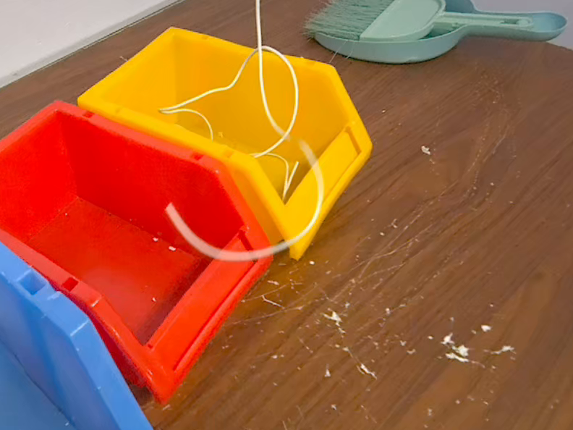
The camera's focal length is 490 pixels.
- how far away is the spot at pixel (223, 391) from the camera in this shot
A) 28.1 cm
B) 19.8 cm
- A)
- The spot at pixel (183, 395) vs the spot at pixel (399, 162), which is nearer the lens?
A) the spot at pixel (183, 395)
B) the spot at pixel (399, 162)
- A)
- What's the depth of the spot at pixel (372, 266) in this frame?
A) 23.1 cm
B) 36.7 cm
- B)
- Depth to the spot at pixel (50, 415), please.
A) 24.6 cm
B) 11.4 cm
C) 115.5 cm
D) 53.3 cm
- A)
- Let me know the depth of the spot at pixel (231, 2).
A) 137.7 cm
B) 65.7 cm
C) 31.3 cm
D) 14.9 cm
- B)
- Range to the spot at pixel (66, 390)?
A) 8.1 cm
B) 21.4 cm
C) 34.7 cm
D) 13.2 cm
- B)
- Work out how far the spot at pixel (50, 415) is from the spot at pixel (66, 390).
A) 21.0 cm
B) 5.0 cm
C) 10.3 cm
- B)
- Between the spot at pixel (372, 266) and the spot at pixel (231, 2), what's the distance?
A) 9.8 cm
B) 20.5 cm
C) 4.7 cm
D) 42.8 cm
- D)
